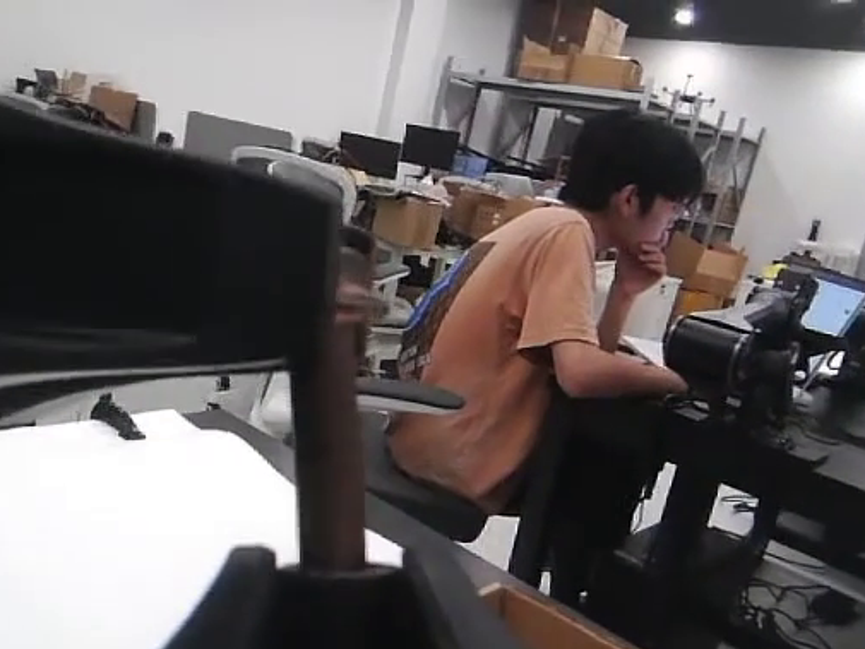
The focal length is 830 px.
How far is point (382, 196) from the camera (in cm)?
351.4
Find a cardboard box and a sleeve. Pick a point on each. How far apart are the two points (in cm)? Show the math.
Cardboard box: at (708, 269), depth: about 518.6 cm
Sleeve: at (555, 307), depth: about 148.5 cm
Gap across the image: about 196.8 cm
Depth gap = 518.6 - 148.5 = 370.1 cm
Straight-line distance = sqrt(gap across the image^2 + depth gap^2) = sqrt(196.8^2 + 370.1^2) = 419.2 cm
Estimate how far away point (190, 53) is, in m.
4.543
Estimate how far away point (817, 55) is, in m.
5.457
